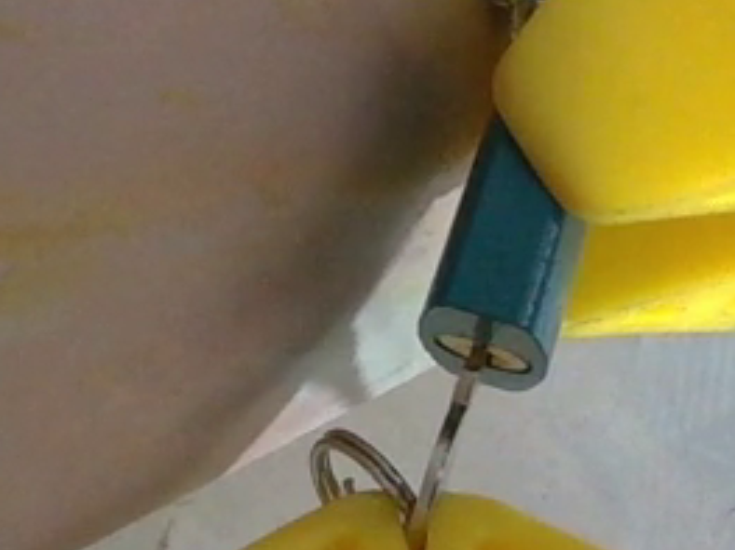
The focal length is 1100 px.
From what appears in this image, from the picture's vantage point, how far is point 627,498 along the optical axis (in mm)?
341

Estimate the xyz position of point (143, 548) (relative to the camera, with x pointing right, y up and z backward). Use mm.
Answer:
(-41, -50, -212)

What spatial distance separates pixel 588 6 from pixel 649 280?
0.027 m

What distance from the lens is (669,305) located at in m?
0.101

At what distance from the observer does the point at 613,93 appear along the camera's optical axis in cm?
8.1

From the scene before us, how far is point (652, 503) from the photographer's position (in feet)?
1.147

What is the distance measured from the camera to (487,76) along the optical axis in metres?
0.105

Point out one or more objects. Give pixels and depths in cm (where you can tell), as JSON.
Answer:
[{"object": "tiny blue padlock", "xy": [507, 277], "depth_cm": 8.7}, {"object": "thin key", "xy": [442, 450]}]

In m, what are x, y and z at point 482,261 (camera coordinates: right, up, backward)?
(0.009, 0.001, -0.087)

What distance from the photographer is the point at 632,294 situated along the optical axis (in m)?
0.097

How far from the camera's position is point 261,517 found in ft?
0.775

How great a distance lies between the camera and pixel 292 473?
0.249 m

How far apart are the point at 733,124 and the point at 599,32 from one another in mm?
12

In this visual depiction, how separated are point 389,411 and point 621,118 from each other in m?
0.209
